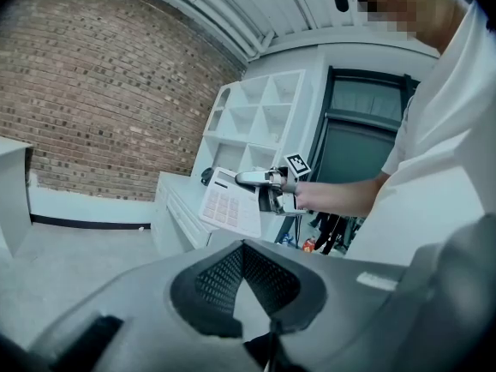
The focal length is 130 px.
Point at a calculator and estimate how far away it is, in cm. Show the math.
Position in the image: (228, 205)
Edge pixels: (205, 193), (260, 210)
Span in pixels = √((260 − 205)² + (210 − 193)²) = 58 px
Physical span ≈ 12.2 cm
Depth = focal length × physical span / span in pixels = 130 × 12.2 / 58 = 27.3 cm
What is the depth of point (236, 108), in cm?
116.8
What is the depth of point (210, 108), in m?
1.525
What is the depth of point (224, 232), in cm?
62.9
